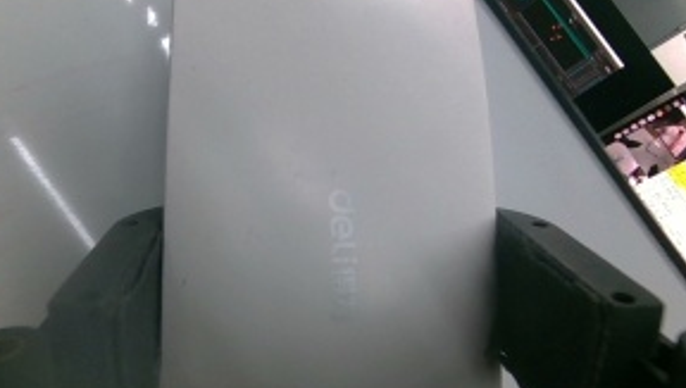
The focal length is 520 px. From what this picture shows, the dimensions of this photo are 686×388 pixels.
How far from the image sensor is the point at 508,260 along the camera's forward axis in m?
0.091

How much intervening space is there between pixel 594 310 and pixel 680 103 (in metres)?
1.613

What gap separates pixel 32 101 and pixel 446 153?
89 millimetres

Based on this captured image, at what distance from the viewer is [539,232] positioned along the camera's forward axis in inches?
3.57

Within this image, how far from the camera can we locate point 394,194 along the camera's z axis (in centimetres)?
9.3

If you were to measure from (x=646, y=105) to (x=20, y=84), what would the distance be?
1.625m

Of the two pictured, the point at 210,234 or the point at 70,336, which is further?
the point at 210,234

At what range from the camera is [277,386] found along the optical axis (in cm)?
8.3

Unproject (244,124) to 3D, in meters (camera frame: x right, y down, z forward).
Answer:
(-0.017, -0.012, 0.090)

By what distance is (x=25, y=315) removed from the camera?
0.334 ft

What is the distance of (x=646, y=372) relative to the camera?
71 millimetres

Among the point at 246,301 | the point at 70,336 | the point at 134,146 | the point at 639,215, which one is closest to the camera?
the point at 70,336

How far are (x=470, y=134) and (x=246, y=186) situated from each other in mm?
42

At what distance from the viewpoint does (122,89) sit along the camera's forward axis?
0.112 metres

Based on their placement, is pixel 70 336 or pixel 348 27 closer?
pixel 70 336

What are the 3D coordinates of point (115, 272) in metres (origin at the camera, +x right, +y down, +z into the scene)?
(-0.033, 0.011, 0.072)

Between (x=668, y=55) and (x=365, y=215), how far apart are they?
4158 millimetres

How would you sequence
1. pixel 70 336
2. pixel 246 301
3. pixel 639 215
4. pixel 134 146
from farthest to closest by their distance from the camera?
pixel 639 215, pixel 134 146, pixel 246 301, pixel 70 336

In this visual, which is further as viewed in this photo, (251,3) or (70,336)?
(251,3)

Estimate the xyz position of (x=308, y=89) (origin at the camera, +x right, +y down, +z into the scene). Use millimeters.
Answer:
(-7, -19, 94)

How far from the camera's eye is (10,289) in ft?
0.334

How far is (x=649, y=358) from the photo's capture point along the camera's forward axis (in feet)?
0.235
